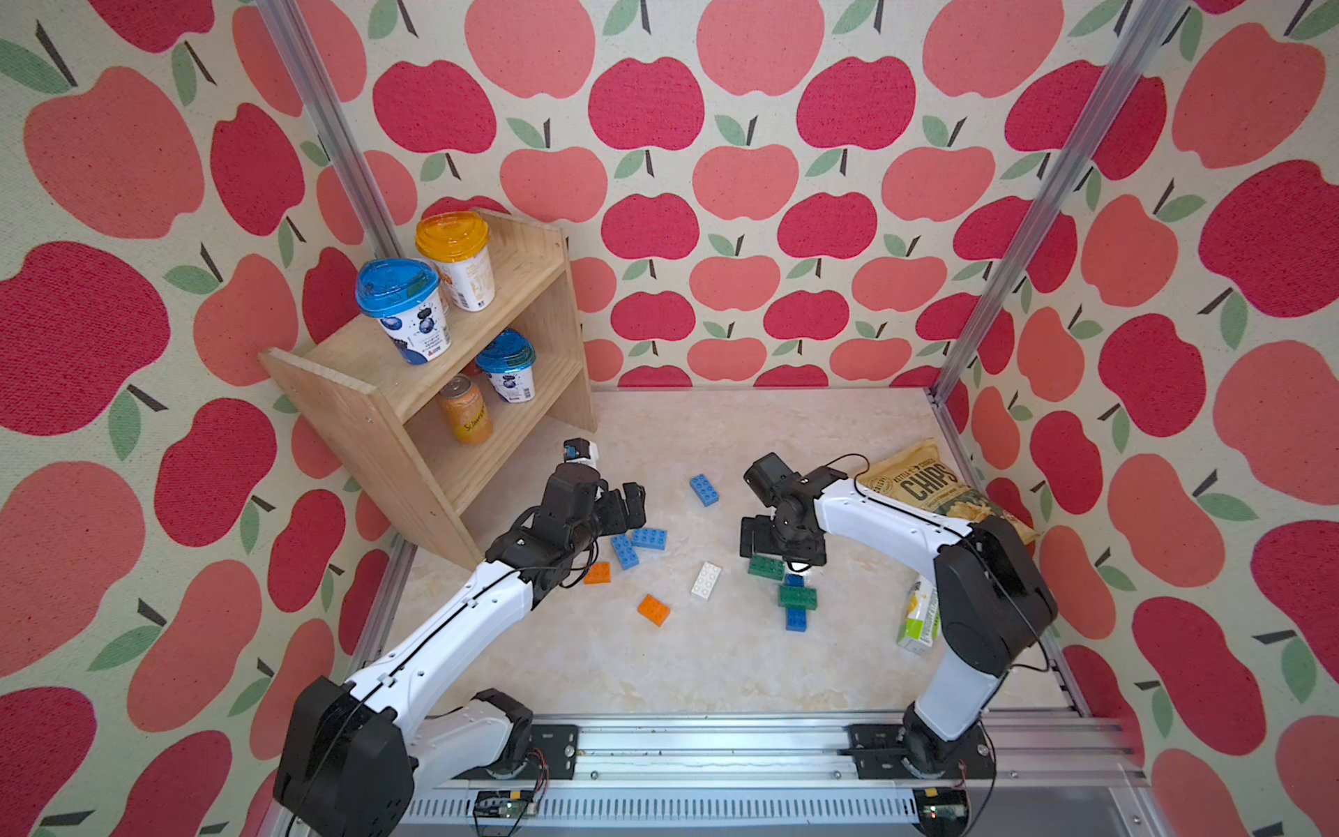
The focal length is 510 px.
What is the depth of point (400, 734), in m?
0.401
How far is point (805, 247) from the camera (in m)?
1.005
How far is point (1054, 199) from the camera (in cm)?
88.0
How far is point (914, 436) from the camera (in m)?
1.149
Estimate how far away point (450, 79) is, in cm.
78.5
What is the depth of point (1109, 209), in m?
0.800
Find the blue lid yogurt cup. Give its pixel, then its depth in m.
(406, 293), 0.597 m
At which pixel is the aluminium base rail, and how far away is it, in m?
(758, 770), 0.748 m
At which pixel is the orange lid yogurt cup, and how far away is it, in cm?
(456, 239), 66.3 cm
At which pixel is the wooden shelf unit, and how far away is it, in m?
(443, 443), 0.858 m
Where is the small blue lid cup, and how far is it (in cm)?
(508, 359), 85.1 cm
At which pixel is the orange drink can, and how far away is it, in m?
(466, 412), 0.799 m
